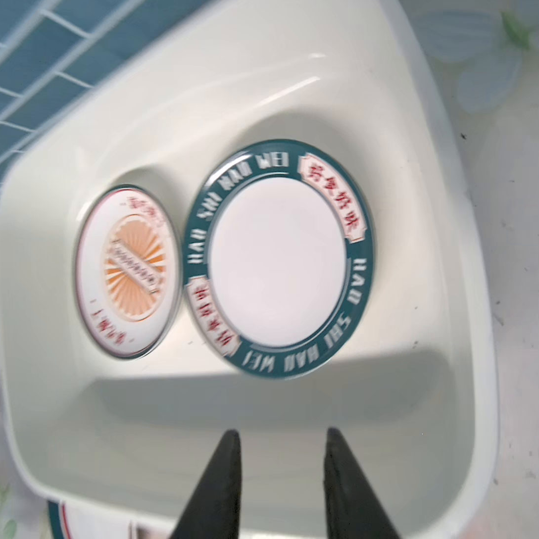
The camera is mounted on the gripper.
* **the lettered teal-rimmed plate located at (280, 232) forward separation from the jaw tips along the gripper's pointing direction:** 20.9 cm.
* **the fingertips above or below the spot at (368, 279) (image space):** Below.
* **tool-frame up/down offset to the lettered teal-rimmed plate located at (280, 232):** Down 3.1 cm.
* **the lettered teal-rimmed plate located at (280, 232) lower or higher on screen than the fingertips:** Higher.
